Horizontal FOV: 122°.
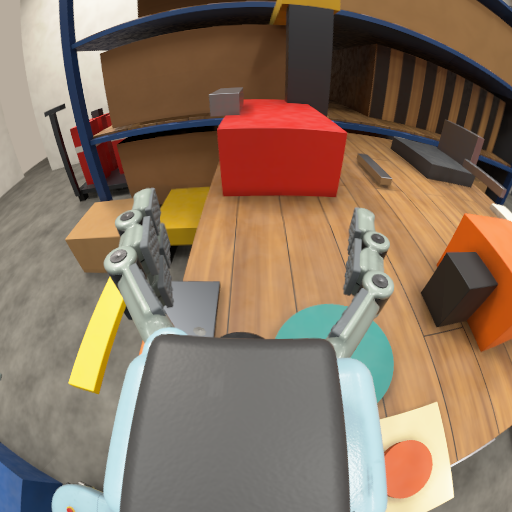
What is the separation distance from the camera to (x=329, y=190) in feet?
2.26

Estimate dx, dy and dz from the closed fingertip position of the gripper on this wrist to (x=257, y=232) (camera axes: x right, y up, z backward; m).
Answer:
(0.003, 0.033, -0.433)

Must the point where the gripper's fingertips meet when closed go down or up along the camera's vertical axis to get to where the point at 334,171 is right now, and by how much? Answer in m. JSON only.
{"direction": "up", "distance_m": 0.221}

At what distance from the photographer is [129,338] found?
123.3cm

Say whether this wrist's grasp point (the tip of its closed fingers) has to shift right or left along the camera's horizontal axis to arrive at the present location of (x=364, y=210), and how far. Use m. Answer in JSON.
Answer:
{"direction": "right", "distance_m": 0.064}

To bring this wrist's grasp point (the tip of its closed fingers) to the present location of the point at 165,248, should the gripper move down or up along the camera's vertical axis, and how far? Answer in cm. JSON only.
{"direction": "down", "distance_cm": 2.0}

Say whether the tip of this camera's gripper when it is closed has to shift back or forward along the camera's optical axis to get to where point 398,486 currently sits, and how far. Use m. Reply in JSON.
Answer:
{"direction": "forward", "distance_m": 0.026}

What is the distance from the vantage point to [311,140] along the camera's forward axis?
58.3 cm

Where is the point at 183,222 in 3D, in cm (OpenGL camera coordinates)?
(-47.1, 21.8, -150.7)

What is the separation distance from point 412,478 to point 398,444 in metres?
0.06

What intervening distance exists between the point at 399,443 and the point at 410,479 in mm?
62

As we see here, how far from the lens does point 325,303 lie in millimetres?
424

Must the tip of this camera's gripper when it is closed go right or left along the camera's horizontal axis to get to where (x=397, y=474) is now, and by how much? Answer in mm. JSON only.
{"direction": "right", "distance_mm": 187}

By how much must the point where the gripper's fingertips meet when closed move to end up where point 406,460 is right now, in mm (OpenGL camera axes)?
(204, -302, -52)

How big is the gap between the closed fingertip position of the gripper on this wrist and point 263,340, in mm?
113

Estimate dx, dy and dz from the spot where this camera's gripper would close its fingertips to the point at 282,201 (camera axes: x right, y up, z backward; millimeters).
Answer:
(77, 134, -539)

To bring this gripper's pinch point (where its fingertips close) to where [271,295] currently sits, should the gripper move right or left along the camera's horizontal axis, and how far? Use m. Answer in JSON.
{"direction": "right", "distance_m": 0.028}

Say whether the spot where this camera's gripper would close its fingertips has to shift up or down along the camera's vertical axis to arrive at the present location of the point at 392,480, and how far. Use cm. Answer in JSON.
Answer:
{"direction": "down", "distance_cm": 31.8}

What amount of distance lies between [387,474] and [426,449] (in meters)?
0.07

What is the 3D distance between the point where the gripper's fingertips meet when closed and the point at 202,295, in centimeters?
31.4
